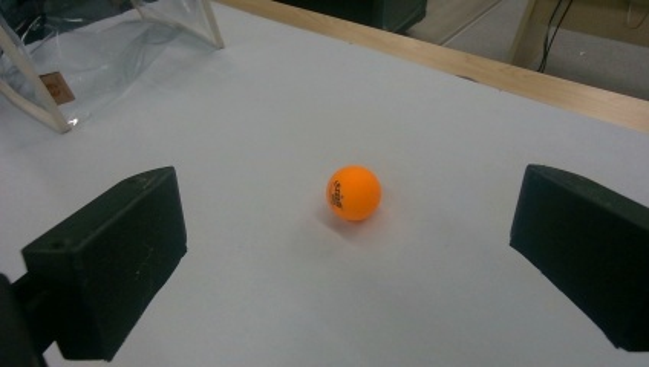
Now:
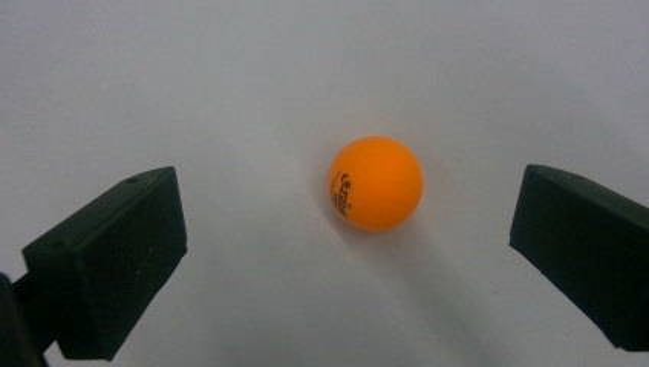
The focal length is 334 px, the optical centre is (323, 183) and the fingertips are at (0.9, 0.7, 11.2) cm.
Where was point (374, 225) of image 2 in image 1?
[358, 213]
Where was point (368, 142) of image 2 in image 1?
[348, 167]
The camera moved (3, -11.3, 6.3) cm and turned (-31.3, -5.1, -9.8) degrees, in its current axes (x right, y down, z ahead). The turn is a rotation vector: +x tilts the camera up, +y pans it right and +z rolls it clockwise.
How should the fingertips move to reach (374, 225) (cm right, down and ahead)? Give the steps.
Same point in image 1: (358, 213)
Lens distortion: small
Without the rotation = (358, 213) rotated by (31.3, 5.1, 9.8) degrees = (405, 28)
Parallax in y = 28 - 225 = -197 px
Pixels from centre = 28 - 183 = -155 px
Depth = (focal length * move down - pixels from centre * move ahead) / parallax = (334 * (-11.3) - (-155) * 6.3) / (-197) = (-3774.2 - (-976.5)) / (-197) = -2797.7 / (-197) = 14.2 cm
Right of the camera = (x - centre x) * depth / focal length = (374 - 323) * 14.2 / 334 = 2.2 cm
Down from the camera = (y - centre y) * depth / focal length = (225 - 183) * 14.2 / 334 = 1.8 cm
Offset = (right, down, depth) - fingertips = (2.2, 1.8, 14.2) - (0.9, 0.7, 11.2) = (1.3, 1.1, 3.0) cm
Between the fingers? no
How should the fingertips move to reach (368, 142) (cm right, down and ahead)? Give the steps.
Same point in image 1: (348, 167)
Lens distortion: small
Without the rotation = (348, 167) rotated by (31.3, 5.1, 9.8) degrees = (408, -34)
Parallax in y = -34 - 142 = -176 px
Pixels from centre = -34 - 183 = -217 px
Depth = (focal length * move down - pixels from centre * move ahead) / parallax = (334 * (-11.3) - (-217) * 6.3) / (-176) = (-3774.2 - (-1367.1)) / (-176) = -2407.1 / (-176) = 13.7 cm
Right of the camera = (x - centre x) * depth / focal length = (368 - 323) * 13.7 / 334 = 1.8 cm
Down from the camera = (y - centre y) * depth / focal length = (142 - 183) * 13.7 / 334 = -1.7 cm
Offset = (right, down, depth) - fingertips = (1.8, -1.7, 13.7) - (0.9, 0.7, 11.2) = (0.9, -2.4, 2.5) cm
Between the fingers? no
